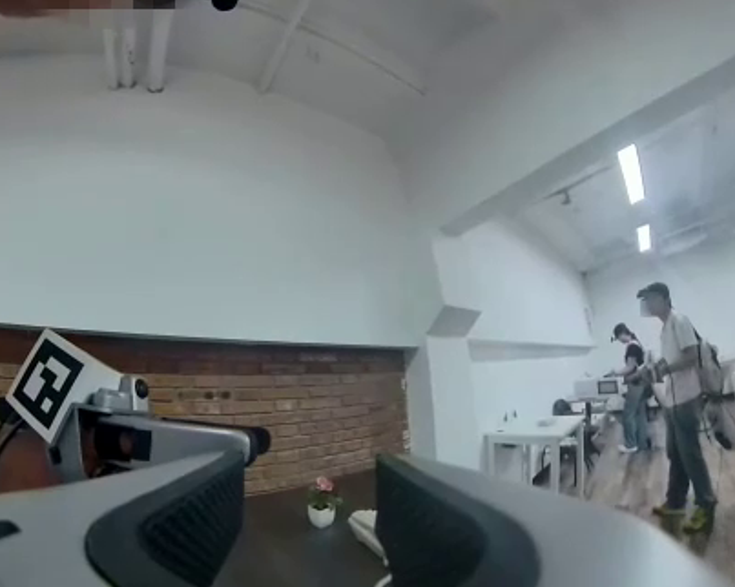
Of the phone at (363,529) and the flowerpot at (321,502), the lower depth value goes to the phone.
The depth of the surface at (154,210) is ninety-one centimetres.
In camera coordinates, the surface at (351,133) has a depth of one hundred ninety-one centimetres.
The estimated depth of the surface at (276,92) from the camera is one hundred fifty-nine centimetres.
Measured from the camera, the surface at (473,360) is two hundred sixteen centimetres away.
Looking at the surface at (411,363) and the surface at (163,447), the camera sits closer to the surface at (163,447).
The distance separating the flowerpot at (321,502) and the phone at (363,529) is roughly nineteen centimetres.
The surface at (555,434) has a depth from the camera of one hundred sixty-four centimetres.
